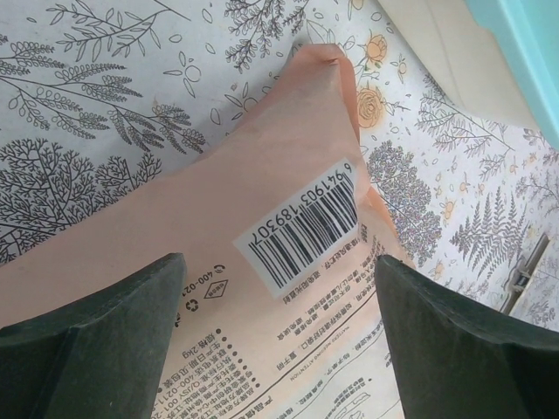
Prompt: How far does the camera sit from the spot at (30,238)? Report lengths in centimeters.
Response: 17

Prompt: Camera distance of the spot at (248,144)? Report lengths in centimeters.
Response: 17

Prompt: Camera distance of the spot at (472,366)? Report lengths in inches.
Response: 3

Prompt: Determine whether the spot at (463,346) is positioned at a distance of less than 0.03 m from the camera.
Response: No.

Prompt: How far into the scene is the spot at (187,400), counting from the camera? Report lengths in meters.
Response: 0.15

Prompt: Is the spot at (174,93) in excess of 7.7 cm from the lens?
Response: Yes.

